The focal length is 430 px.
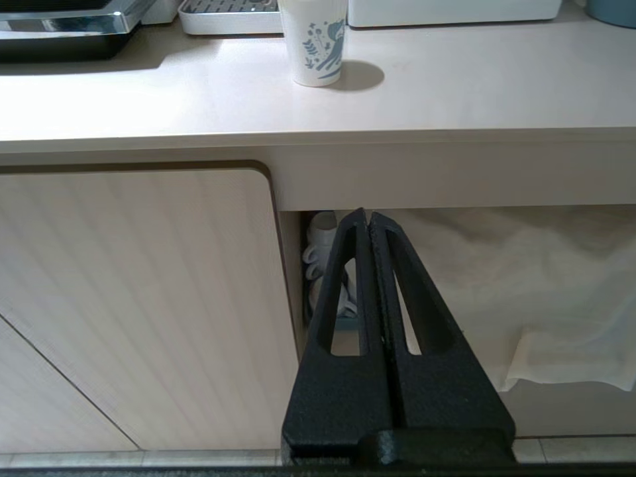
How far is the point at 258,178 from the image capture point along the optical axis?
432 millimetres

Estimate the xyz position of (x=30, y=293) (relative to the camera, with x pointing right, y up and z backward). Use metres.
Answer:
(-0.380, -0.073, -0.578)

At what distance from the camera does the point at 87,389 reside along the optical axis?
78.3 centimetres

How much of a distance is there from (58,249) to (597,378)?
0.867 metres

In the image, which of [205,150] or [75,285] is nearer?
[205,150]

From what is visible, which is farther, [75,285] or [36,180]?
[75,285]

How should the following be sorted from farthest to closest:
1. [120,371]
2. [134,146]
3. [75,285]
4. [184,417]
[184,417] > [120,371] > [75,285] > [134,146]

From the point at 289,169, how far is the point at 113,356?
0.473 m

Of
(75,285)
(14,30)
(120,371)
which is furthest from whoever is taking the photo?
(120,371)

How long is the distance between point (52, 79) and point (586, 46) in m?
0.629

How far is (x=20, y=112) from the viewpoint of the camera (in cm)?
44.7

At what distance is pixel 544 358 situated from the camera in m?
0.747

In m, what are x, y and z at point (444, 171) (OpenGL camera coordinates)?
(0.129, 0.068, -0.436)

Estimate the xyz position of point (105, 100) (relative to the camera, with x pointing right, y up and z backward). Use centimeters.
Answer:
(-22.2, 14.4, -45.7)

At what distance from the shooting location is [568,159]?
421 millimetres

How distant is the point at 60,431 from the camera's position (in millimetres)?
943

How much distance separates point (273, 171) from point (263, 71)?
0.133m

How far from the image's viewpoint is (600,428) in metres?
0.969

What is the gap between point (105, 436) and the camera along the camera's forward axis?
96.2 centimetres

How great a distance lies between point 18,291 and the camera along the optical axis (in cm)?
57.3

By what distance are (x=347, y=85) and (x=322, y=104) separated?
0.047 meters

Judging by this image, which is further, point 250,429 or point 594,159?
point 250,429

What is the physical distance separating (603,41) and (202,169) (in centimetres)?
50.7
